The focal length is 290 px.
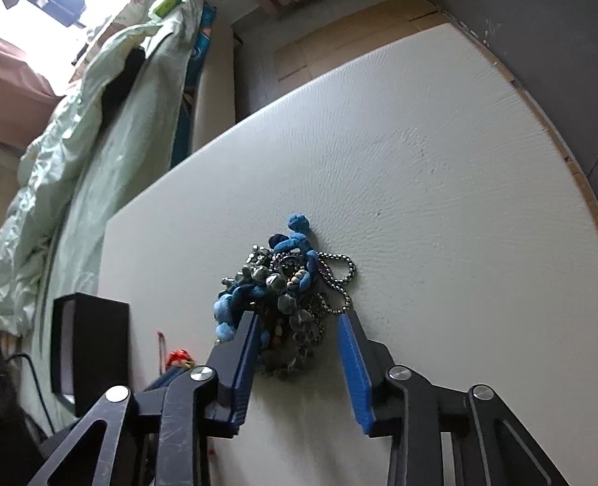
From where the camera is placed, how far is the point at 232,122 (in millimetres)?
789

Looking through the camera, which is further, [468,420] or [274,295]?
[274,295]

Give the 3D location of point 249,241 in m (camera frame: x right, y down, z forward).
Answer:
(-0.031, -0.001, 0.177)

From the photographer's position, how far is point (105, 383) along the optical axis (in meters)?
0.188

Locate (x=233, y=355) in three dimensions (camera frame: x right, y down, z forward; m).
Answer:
(-0.022, 0.037, 0.088)

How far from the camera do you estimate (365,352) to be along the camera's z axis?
0.089 m

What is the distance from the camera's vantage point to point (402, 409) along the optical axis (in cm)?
6.6

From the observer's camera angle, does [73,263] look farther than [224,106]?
No

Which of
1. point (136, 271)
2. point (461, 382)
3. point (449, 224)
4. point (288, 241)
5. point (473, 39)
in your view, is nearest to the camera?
point (461, 382)

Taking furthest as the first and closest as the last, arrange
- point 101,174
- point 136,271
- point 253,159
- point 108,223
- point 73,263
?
point 101,174, point 73,263, point 108,223, point 136,271, point 253,159

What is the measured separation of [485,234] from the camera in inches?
4.15

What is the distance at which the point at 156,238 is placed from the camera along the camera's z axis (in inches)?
9.37

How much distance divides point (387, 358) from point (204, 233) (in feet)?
0.518

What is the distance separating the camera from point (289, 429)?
12.7 cm

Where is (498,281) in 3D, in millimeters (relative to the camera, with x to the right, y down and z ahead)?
(84, 16, 98)

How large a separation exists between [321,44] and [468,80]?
100.7 centimetres

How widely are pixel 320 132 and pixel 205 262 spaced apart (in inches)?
4.61

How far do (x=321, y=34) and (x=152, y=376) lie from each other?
1.201m

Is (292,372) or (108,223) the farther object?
(108,223)

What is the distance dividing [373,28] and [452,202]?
3.340 feet

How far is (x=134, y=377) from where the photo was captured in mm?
207

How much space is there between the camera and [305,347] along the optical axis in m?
0.128

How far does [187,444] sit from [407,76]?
20.0cm
